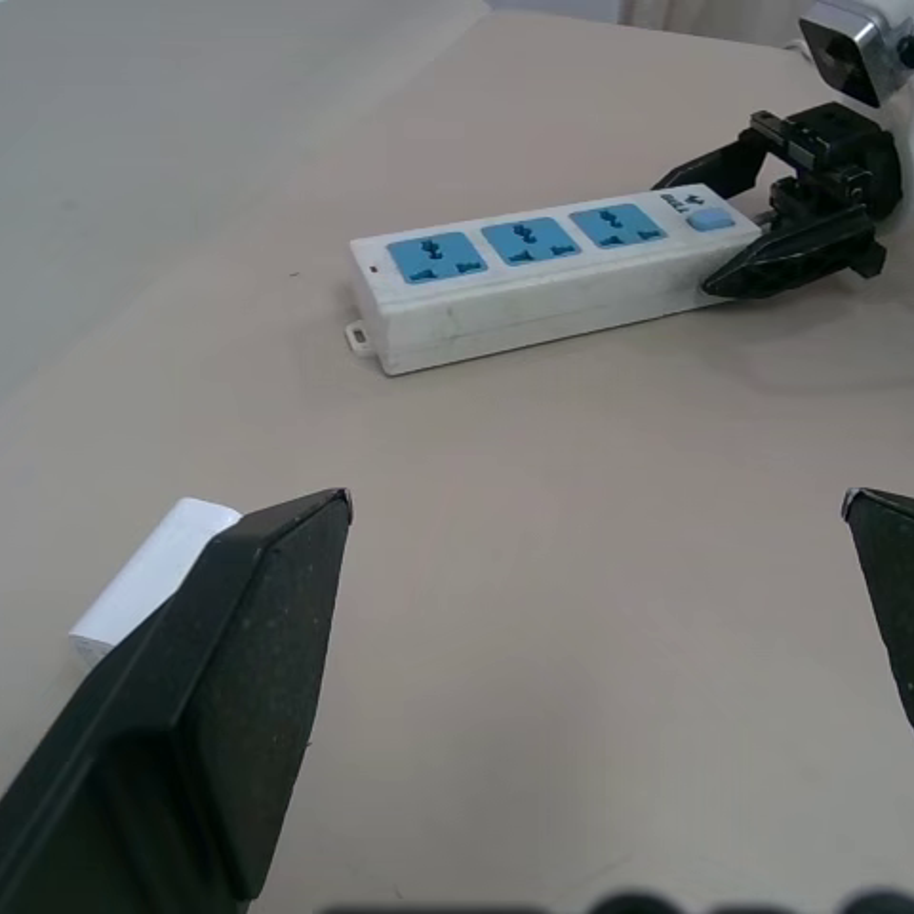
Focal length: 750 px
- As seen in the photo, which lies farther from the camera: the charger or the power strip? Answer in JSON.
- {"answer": "power strip"}
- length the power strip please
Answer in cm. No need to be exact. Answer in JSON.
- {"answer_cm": 17}
